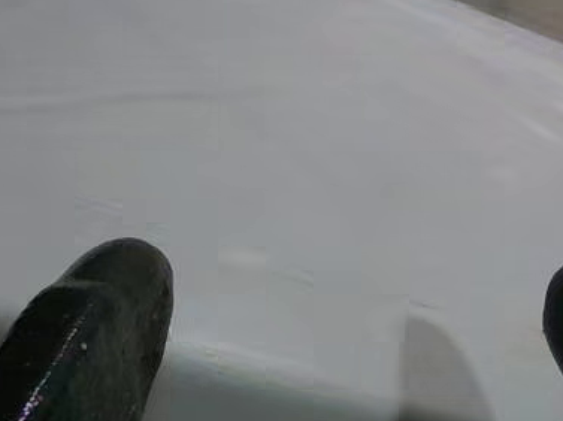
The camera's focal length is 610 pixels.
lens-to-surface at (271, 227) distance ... 7 inches
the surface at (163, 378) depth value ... 5 inches
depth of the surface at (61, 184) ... 6 inches
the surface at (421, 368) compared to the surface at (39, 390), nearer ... the surface at (39, 390)
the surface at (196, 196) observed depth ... 7 inches
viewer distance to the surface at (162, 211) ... 6 inches
